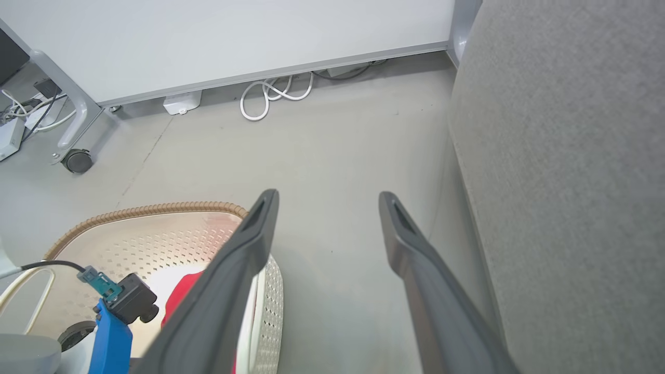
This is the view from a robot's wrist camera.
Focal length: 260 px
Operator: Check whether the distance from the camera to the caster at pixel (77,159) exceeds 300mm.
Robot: Yes
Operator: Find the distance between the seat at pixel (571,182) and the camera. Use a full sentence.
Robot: Looking through the camera, the seat at pixel (571,182) is about 13.2cm away.
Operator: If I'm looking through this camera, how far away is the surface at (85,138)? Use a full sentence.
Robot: The surface at (85,138) has a depth from the camera of 72.9cm.
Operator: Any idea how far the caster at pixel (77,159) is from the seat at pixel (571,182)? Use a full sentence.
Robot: The actual distance between the caster at pixel (77,159) and the seat at pixel (571,182) is close to 91.4cm.
